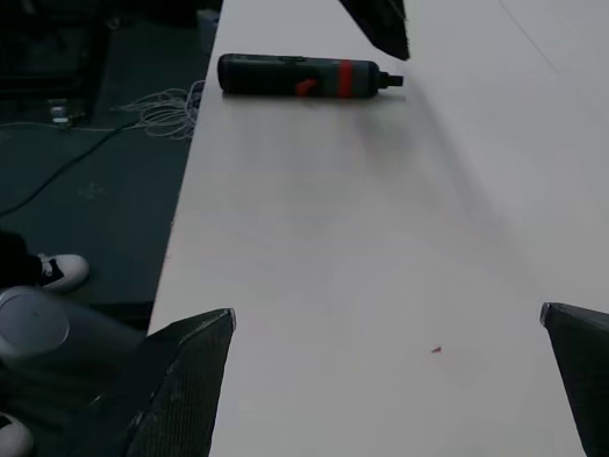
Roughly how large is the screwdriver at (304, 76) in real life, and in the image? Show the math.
Actual size: about 16.9 cm
Endpoints: (217, 73), (401, 81)
Apparent size = sqrt((401 - 217)^2 + (81 - 73)^2) = 184 px
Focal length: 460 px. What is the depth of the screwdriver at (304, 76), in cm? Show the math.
Depth = focal length * actual size / apparent size = 460 * 16.9 / 184 = 42.2 cm
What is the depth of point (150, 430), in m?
0.061
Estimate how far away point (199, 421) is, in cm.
8.0
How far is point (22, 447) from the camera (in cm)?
84.7
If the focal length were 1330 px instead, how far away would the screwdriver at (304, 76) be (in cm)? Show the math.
Depth = focal length * actual size / apparent size = 1330 * 16.9 / 184 = 122.2 cm
